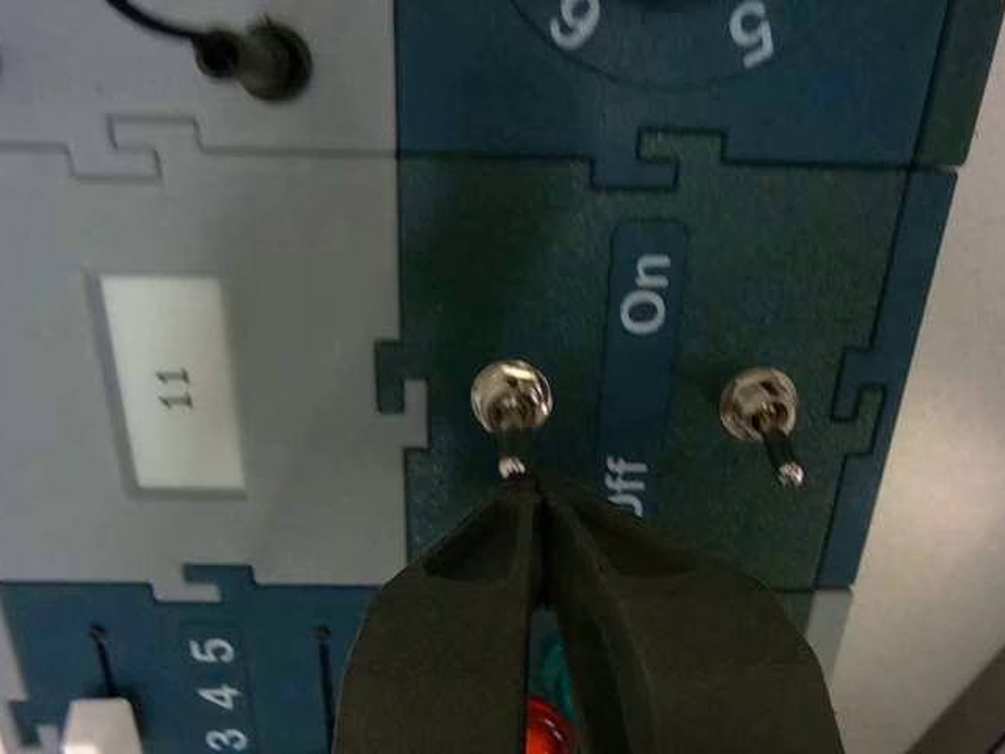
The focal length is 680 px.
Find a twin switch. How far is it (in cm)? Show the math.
Position in the image: (757, 409)
Edges: (725, 431), (794, 425)
Span in pixels = sqrt((794 - 725)^2 + (431 - 425)^2) = 69 px
Real span ≈ 1.4 cm
Distance from the camera = focal length * real span / span in pixels = 680 * 1.4 / 69 = 13.8 cm
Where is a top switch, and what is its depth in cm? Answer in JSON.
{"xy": [511, 399], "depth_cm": 14.8}
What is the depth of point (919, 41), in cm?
12.5
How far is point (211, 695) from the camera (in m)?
0.178
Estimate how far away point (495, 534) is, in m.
0.103
